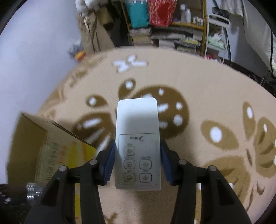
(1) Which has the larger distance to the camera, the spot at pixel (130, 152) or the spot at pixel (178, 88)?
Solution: The spot at pixel (178, 88).
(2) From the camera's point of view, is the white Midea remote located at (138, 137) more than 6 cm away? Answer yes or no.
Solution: Yes.
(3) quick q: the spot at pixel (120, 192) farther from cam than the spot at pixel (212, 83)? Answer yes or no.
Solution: No.
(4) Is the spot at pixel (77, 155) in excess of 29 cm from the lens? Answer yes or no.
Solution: No.
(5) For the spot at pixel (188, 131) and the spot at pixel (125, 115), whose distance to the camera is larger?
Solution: The spot at pixel (188, 131).
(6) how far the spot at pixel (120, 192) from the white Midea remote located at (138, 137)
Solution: 11 cm.
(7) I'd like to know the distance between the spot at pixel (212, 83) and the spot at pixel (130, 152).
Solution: 24 cm.
